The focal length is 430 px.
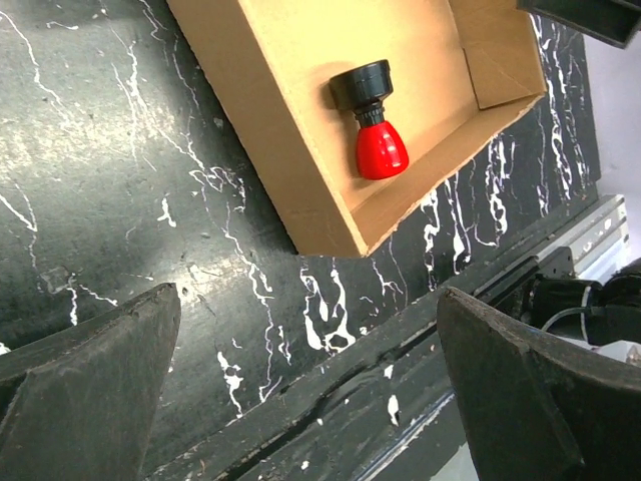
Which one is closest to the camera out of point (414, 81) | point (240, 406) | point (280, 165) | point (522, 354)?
point (522, 354)

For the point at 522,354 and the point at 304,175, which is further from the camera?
the point at 304,175

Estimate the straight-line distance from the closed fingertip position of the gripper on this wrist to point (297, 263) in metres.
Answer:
0.143

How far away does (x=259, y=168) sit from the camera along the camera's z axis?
0.264 meters

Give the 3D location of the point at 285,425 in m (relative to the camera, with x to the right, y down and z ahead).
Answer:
(-0.023, 0.125, 0.291)

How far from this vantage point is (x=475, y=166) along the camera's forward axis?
41.9cm

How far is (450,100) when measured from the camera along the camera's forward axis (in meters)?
0.389

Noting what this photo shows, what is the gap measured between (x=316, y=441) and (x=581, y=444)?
0.263 m

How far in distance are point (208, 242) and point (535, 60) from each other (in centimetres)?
31.0

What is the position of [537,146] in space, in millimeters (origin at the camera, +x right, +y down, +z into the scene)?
(247, -107, 496)

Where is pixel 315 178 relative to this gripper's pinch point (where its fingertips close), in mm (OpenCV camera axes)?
(2, -52, 81)

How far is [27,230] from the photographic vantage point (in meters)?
0.197

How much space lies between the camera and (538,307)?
454mm

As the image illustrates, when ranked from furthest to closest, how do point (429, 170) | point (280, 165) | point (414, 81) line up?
point (414, 81)
point (429, 170)
point (280, 165)

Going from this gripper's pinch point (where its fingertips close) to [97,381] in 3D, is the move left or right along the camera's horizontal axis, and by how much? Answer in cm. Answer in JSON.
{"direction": "left", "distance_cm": 4.4}

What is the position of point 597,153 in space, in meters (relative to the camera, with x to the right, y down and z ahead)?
(0.384, -0.120, 0.602)

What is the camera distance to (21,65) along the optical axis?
195mm

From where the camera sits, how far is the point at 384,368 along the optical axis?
34.8 cm

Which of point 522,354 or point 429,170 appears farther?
point 429,170

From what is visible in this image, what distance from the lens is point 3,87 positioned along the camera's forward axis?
19.1 cm

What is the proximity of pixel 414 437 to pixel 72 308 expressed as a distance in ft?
0.939

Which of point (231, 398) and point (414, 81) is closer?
point (231, 398)

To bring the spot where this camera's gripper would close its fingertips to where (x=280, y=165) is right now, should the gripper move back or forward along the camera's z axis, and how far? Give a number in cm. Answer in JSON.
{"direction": "forward", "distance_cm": 9.6}

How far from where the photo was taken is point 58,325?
205mm

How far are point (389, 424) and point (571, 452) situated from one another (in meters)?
0.298

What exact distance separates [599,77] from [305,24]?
494mm

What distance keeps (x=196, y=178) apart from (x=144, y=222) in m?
0.039
